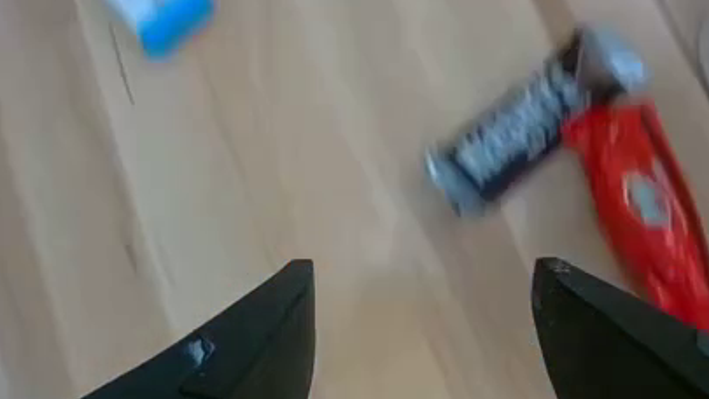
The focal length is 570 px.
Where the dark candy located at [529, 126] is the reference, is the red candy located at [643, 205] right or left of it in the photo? Right
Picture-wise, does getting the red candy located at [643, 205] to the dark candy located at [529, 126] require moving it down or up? Up
